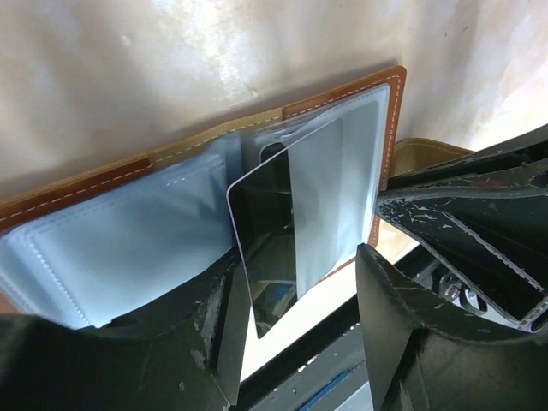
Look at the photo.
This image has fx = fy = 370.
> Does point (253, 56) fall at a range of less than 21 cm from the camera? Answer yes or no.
yes
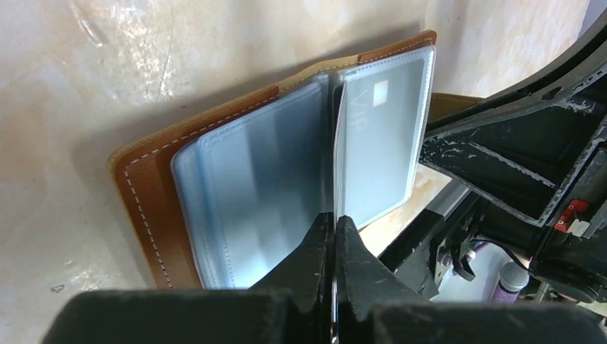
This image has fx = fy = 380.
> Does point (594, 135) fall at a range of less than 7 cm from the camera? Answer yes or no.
no
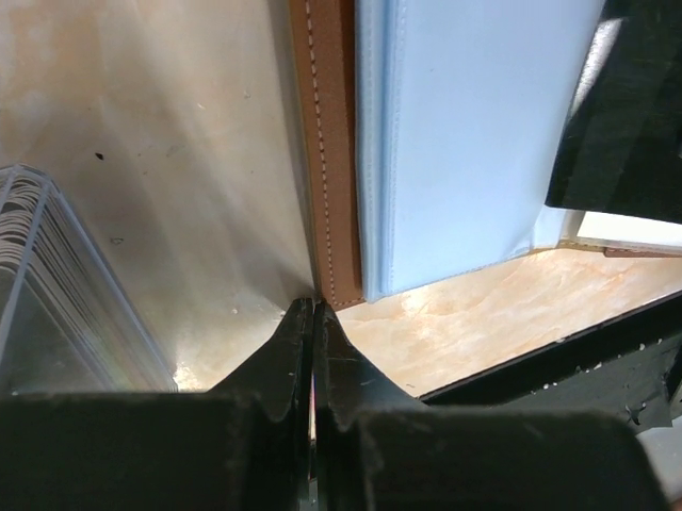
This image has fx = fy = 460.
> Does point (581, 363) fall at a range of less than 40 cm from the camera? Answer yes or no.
yes
